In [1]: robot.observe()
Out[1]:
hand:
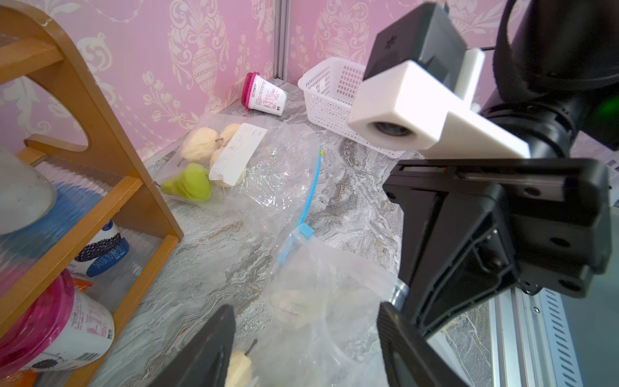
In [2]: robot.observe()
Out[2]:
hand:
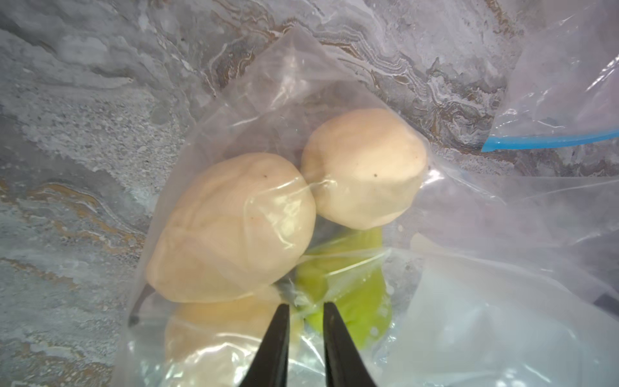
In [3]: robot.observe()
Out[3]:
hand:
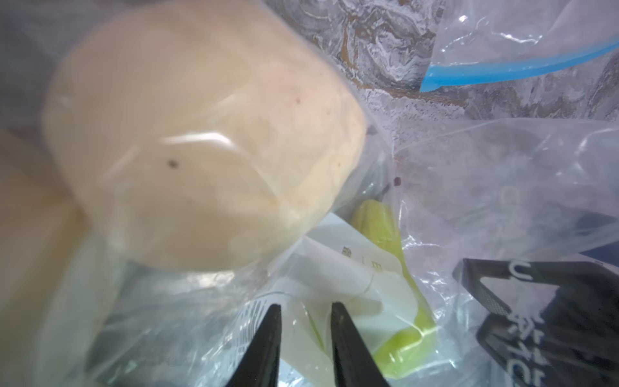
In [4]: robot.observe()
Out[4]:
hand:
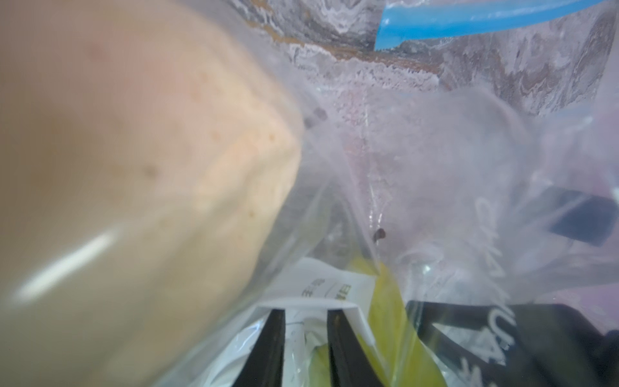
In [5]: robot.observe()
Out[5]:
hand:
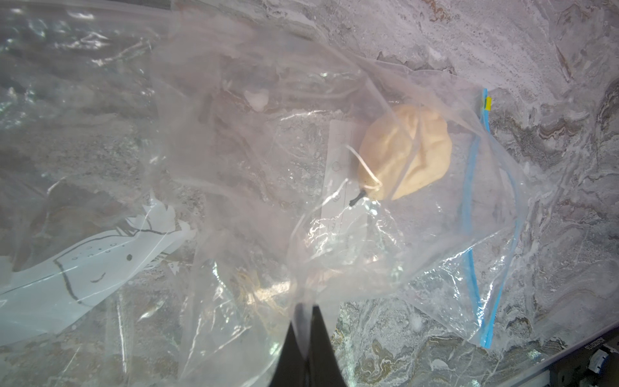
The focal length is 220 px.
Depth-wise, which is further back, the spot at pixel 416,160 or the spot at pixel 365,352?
spot at pixel 365,352

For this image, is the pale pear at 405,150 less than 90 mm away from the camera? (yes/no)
No.

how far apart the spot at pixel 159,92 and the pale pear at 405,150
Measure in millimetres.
211

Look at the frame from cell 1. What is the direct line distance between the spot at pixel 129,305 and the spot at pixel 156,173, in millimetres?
258

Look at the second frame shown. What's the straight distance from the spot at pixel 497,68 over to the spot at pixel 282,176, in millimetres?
248

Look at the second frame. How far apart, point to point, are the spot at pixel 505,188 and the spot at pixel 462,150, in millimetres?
78

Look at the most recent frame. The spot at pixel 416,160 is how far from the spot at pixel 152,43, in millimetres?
237

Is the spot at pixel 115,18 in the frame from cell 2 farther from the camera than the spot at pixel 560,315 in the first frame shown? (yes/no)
No.

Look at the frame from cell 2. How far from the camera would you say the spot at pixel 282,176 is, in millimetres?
112

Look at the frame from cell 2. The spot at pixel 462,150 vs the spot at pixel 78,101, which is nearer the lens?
spot at pixel 78,101

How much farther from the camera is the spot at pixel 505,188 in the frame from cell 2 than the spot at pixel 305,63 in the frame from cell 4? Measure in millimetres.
149

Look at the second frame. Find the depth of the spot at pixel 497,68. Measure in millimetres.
214

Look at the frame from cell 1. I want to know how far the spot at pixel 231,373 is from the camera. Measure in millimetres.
259

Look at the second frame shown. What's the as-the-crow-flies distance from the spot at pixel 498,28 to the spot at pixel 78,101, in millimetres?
343

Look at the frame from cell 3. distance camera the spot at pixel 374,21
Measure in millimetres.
124

